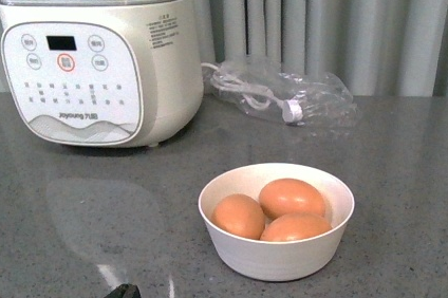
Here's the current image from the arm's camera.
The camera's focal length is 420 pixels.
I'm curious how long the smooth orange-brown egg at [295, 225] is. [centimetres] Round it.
5
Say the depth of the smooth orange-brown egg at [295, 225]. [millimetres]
291
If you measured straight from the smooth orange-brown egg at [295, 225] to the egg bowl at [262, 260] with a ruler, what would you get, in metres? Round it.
0.03
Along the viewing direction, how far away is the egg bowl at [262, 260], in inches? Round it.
11
